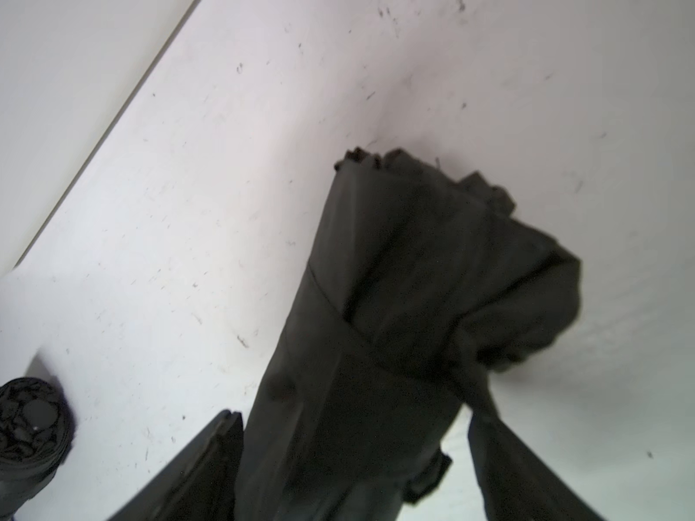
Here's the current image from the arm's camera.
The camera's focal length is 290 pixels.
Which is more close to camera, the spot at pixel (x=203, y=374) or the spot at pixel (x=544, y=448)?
spot at pixel (x=544, y=448)
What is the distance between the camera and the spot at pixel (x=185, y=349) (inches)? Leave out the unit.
6.7
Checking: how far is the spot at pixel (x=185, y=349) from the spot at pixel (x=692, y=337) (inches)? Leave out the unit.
8.5
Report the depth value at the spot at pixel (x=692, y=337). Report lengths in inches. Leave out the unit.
3.4
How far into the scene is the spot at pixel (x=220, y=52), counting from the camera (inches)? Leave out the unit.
5.4
